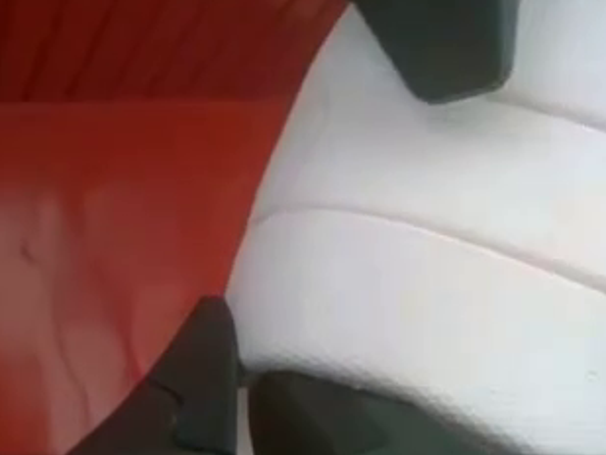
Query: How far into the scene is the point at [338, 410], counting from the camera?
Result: 7.2 cm
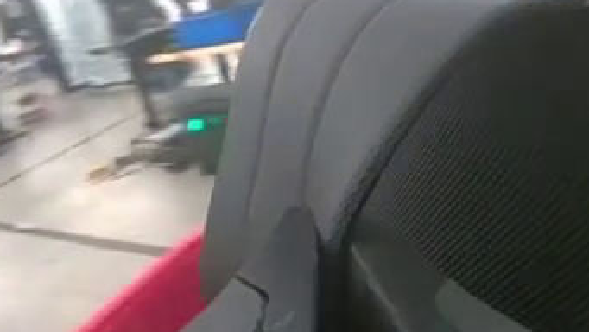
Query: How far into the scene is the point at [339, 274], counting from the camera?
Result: 9.0 cm
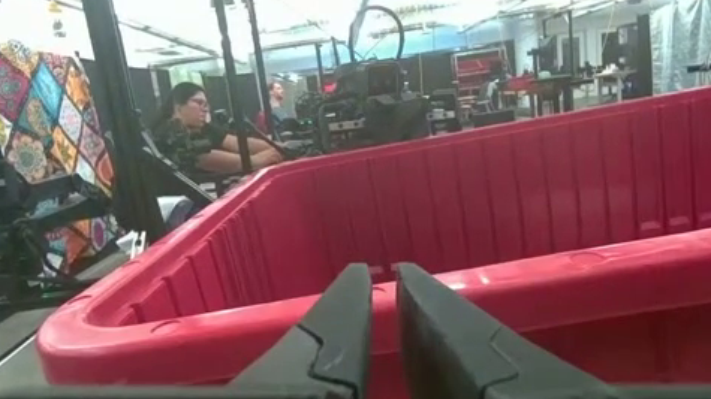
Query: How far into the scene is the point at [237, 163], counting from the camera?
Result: 219.0 cm
